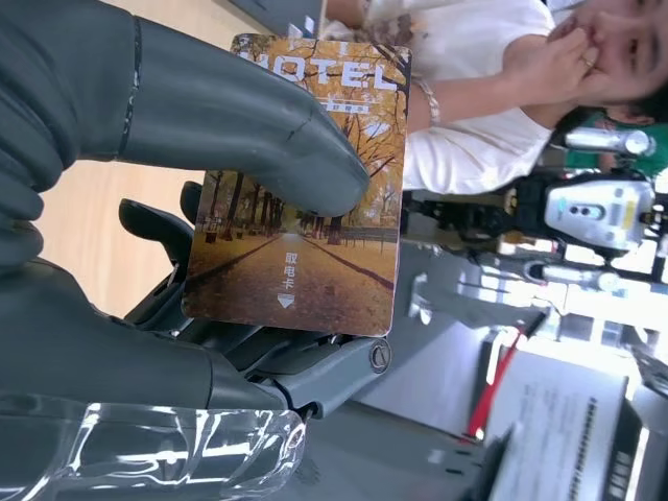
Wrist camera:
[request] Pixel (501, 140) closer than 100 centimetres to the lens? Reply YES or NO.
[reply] YES
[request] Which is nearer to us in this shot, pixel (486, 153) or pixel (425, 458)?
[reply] pixel (486, 153)
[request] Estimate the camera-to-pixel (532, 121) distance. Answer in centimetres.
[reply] 73.5 centimetres
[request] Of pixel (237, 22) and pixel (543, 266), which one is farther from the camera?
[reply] pixel (543, 266)
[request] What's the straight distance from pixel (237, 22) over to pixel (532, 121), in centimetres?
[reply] 51.9 centimetres
